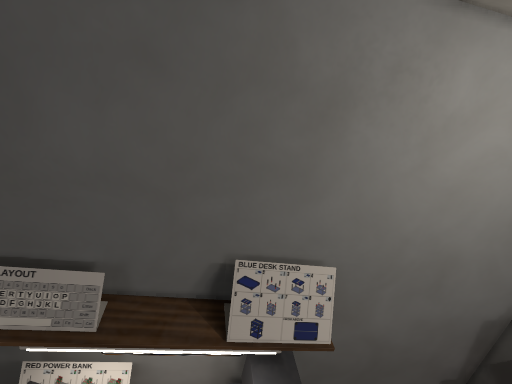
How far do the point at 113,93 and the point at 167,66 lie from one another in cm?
18.4

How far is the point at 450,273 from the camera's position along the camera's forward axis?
1471 mm

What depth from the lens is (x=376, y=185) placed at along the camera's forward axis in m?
1.203

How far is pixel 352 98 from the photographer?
1.043 meters

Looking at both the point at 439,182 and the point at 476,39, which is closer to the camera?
the point at 476,39

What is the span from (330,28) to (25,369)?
5.595ft

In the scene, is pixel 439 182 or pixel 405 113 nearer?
pixel 405 113

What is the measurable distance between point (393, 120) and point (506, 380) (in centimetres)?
166.3

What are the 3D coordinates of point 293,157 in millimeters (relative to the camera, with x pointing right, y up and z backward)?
(134, 124, -1104)

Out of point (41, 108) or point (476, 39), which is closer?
point (41, 108)

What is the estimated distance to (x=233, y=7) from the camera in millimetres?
881

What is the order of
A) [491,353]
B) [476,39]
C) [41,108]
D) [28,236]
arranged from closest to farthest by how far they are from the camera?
[41,108] → [476,39] → [28,236] → [491,353]

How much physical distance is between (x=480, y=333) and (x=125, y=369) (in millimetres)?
1847

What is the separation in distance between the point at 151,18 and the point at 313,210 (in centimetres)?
83.9

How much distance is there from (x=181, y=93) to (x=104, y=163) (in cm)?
34.8

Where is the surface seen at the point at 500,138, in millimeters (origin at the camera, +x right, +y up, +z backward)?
(947, 207, -1192)

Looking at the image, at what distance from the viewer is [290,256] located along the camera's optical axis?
1292mm

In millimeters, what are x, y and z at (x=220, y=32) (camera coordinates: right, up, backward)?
(-104, 468, -903)

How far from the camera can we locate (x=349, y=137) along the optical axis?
3.613 ft

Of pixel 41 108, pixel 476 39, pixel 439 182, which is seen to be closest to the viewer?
pixel 41 108

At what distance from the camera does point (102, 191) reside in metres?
1.057

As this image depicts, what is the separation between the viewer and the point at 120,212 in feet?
3.608

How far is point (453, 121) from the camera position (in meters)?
1.132
